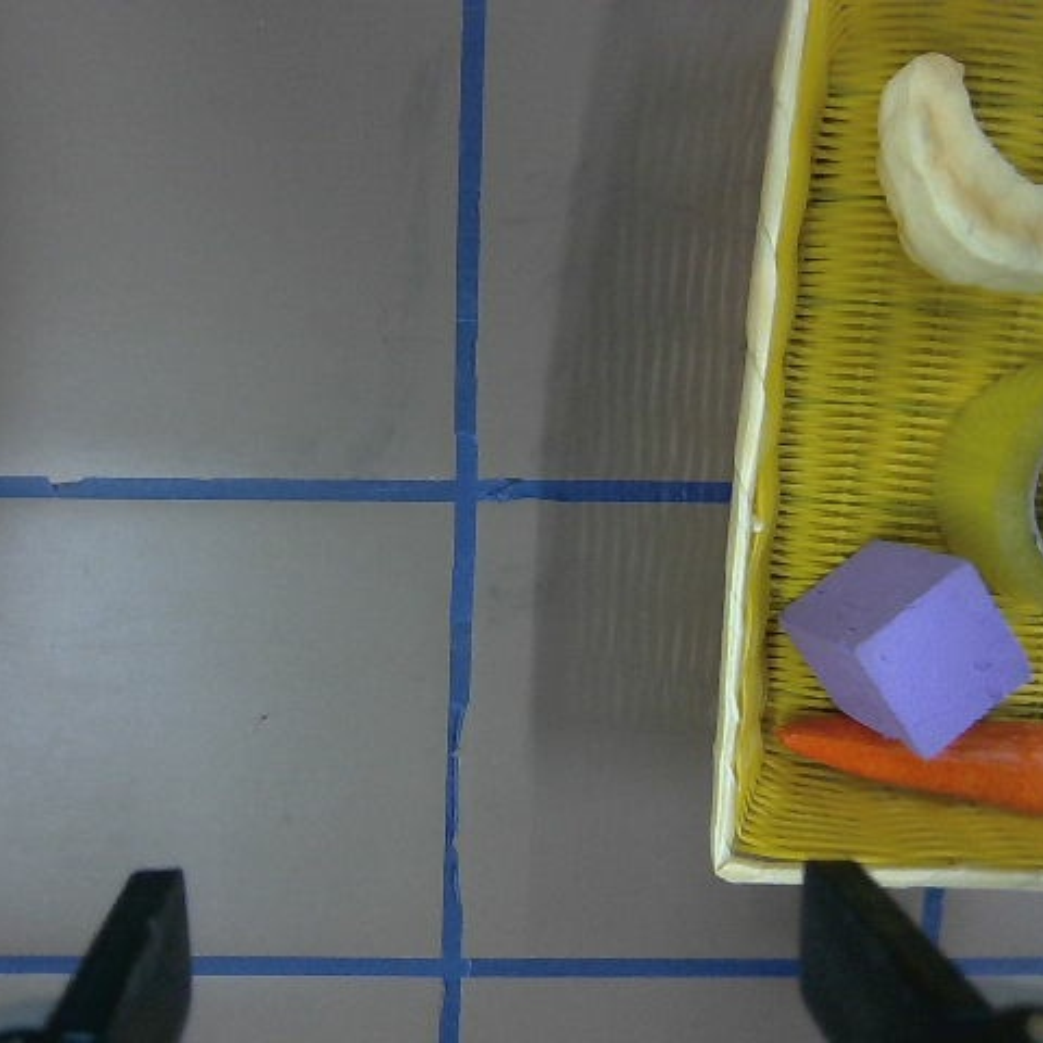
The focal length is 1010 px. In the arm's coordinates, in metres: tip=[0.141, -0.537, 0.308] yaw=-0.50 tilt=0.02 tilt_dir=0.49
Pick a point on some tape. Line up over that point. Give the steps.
Tape: at (1004, 435)
Spot straight below the gripper: (434, 581)
Offset right in the image ≈ 0.234 m
Offset up in the image ≈ 0.062 m
Image right, in the arm's axes = (cos(yaw), sin(yaw)) = (cos(-0.50), sin(-0.50)) = (0.878, -0.479)
Image up, in the arm's axes = (-sin(yaw), cos(yaw)) = (0.479, 0.878)
Move = offset right * image right + offset up * image up = 0.234 * (0.878, -0.479) + 0.062 * (0.479, 0.878) = (0.235, -0.058) m
Goal = tip + move = (0.141, -0.537) + (0.235, -0.058) = (0.376, -0.595) m
Length of the move = sqrt(0.235^2 + (-0.058)^2) = 0.242 m
Lined up before moving (within 0.02 m)? 0.242 >= 0.02, so no
